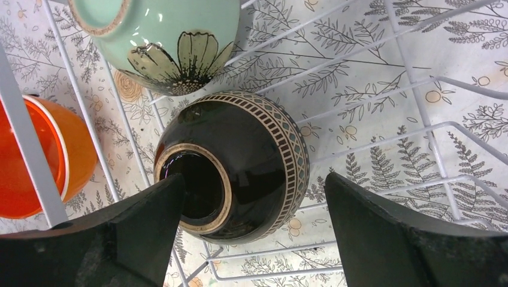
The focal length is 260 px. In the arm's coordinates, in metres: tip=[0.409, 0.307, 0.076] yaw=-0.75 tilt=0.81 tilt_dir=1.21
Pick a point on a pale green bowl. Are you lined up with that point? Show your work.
Pale green bowl: pixel (174, 36)
Going straight down, the gripper lands at: (255, 178)
Gap right in the image ≈ -0.053 m
Gap up in the image ≈ 0.083 m
Image right, in the arm's axes = (cos(yaw), sin(yaw)) = (cos(-0.75), sin(-0.75)) = (0.732, -0.682)
Image up, in the arm's axes = (-sin(yaw), cos(yaw)) = (0.682, 0.732)
Move = gap right * image right + gap up * image up = -0.053 * (0.732, -0.682) + 0.083 * (0.682, 0.732) = (0.018, 0.097) m
Target = tip + move = (0.409, 0.307) + (0.018, 0.097) = (0.427, 0.404) m
Distance to move = sqrt(0.018^2 + 0.097^2) = 0.099 m
Lined up (within 0.02 m)? 0.099 >= 0.02, so no
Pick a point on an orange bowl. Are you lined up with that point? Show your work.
Orange bowl: pixel (15, 170)
Going straight down, the gripper lands at: (255, 178)
Gap right in the image ≈ -0.273 m
Gap up in the image ≈ -0.023 m, ignoring height (the point only appears above the landing spot because of the viewpoint)
Image right, in the arm's axes = (cos(yaw), sin(yaw)) = (cos(-0.75), sin(-0.75)) = (0.732, -0.682)
Image up, in the arm's axes = (-sin(yaw), cos(yaw)) = (0.682, 0.732)
Move = gap right * image right + gap up * image up = -0.273 * (0.732, -0.682) + (-0.023) * (0.682, 0.732) = (-0.216, 0.169) m
Target = tip + move = (0.409, 0.307) + (-0.216, 0.169) = (0.193, 0.476) m
Distance to move = sqrt((-0.216)^2 + 0.169^2) = 0.274 m
Lined up (within 0.02 m)? 0.274 >= 0.02, so no
